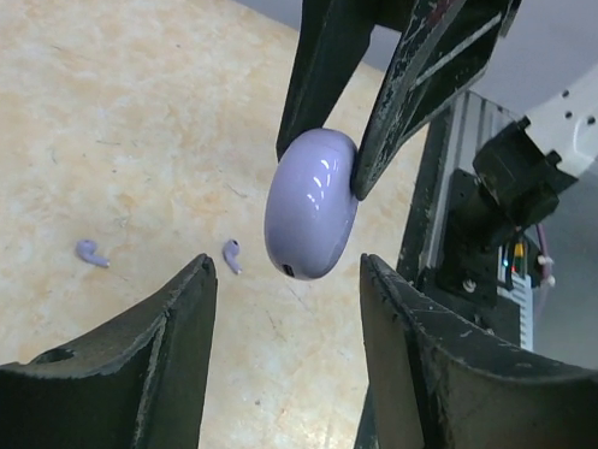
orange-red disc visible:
N.
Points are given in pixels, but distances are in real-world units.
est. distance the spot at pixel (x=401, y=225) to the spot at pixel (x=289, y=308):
0.183 meters.
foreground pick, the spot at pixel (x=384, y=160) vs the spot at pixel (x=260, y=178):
The spot at pixel (x=384, y=160).
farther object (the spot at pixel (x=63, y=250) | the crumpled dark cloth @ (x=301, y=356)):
No crumpled dark cloth in this image.
